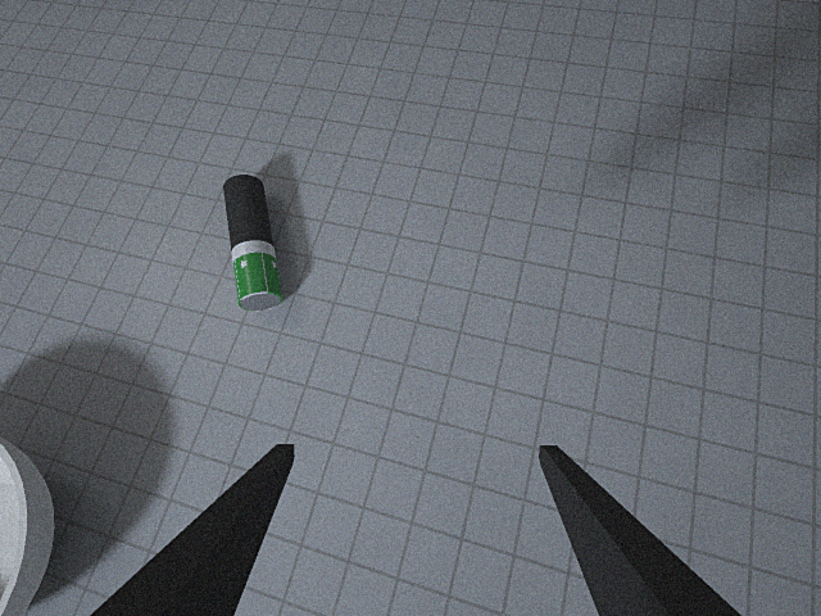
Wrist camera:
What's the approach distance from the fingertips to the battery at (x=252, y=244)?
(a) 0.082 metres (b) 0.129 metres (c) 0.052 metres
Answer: (b)
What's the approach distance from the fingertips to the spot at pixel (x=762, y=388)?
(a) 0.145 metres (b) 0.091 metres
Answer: (b)
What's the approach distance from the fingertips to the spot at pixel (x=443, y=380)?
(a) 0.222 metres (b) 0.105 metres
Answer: (b)
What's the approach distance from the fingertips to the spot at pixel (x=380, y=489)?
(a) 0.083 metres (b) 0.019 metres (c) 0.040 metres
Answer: (a)
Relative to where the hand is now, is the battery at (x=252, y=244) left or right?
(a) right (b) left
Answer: (b)
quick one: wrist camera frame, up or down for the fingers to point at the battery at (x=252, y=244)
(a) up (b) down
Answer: (a)
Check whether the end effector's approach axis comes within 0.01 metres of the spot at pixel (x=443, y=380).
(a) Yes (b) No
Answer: (b)
